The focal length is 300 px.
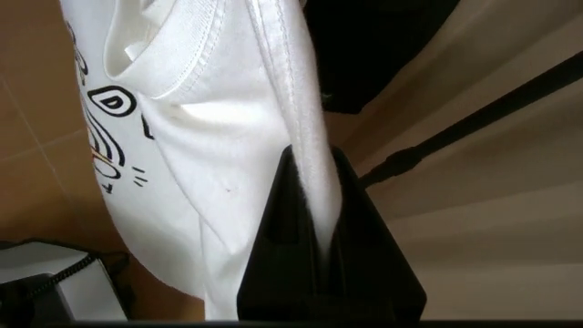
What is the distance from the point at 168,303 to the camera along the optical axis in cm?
98.6

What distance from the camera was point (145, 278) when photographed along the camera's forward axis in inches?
37.84

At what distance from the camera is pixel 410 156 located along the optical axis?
1.434ft
